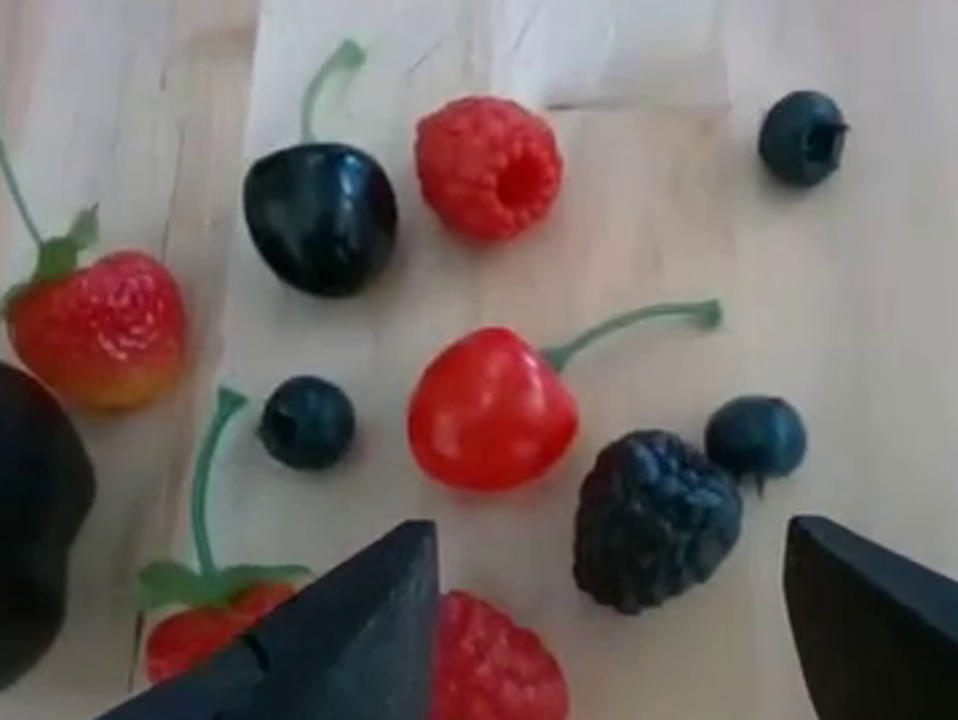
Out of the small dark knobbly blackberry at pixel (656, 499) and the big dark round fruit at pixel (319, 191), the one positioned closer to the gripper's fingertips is the small dark knobbly blackberry.
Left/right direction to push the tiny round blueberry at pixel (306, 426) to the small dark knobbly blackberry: right.
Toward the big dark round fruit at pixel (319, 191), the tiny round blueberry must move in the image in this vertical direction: up.
